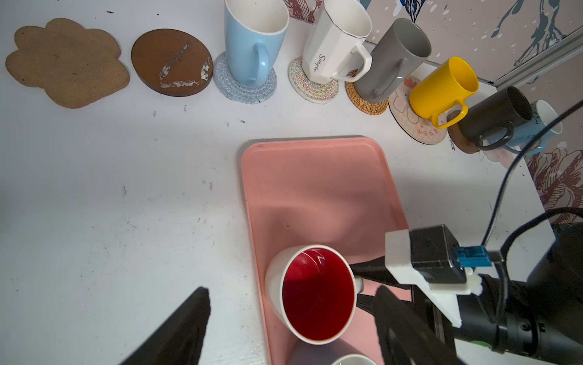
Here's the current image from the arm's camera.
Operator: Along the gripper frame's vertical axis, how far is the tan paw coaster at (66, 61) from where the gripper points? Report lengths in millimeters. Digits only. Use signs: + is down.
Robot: -94
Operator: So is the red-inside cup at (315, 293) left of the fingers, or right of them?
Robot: right
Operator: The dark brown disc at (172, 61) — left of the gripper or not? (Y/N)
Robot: Y
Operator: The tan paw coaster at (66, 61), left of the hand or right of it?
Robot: left
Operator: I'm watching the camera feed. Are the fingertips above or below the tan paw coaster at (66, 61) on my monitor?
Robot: below
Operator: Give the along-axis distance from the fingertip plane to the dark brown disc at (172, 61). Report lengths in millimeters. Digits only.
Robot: 288
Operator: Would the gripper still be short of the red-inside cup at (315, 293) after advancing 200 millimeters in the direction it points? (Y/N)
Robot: N
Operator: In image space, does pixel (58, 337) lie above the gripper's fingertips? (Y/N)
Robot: N
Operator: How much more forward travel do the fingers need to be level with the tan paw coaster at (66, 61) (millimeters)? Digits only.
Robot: 242
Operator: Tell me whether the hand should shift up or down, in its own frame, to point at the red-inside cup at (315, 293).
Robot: down
